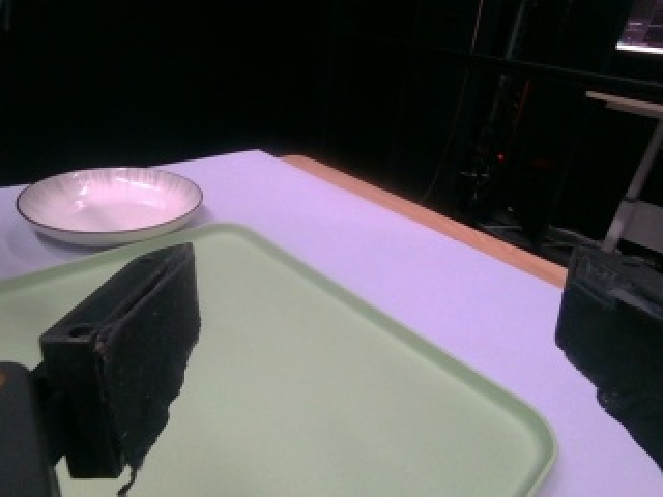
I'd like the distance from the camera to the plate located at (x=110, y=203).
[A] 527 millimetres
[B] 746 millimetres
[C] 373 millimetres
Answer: A
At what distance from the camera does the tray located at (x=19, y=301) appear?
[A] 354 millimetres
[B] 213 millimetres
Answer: A
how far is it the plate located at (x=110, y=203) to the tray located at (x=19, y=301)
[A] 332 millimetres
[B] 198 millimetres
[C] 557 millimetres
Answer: B
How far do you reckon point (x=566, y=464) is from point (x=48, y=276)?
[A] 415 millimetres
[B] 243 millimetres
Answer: A
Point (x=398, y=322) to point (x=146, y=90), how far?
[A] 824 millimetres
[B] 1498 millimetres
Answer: A
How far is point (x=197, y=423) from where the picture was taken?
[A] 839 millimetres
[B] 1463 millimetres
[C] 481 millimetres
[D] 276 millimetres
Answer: D
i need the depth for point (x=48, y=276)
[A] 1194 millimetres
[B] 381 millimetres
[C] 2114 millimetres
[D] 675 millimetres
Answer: B
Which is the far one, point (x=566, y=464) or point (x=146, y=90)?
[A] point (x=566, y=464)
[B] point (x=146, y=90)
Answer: B
